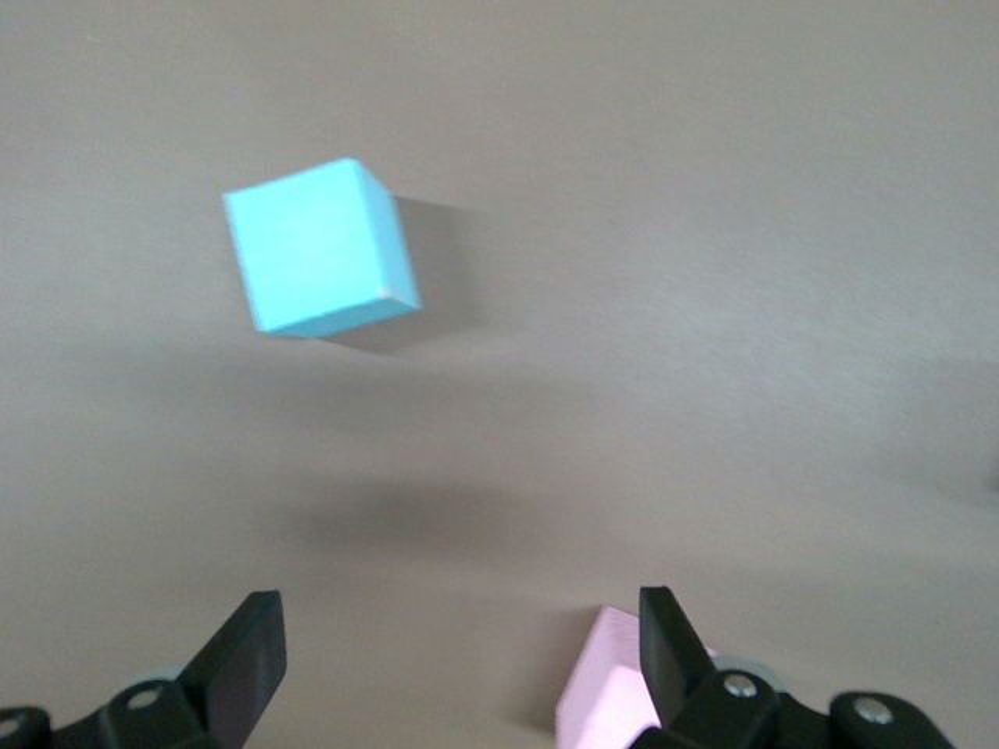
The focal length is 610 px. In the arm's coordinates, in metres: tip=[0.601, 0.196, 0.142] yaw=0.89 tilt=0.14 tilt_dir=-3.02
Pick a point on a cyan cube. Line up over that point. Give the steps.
Cyan cube: pixel (317, 233)
Spot straight below the gripper: (508, 487)
Offset right in the image ~ -0.074 m
Offset up in the image ~ 0.120 m
Image right, in the arm's axes = (cos(yaw), sin(yaw)) = (cos(0.89), sin(0.89)) = (0.629, 0.777)
Image up, in the arm's axes = (-sin(yaw), cos(yaw)) = (-0.777, 0.629)
Move = offset right * image right + offset up * image up = -0.074 * (0.629, 0.777) + 0.120 * (-0.777, 0.629) = (-0.140, 0.018) m
Target = tip + move = (0.601, 0.196) + (-0.140, 0.018) = (0.461, 0.214) m
Length of the move = sqrt((-0.140)**2 + 0.018**2) = 0.141 m
Already lined up (within 0.02 m)? 0.141 >= 0.02, so no
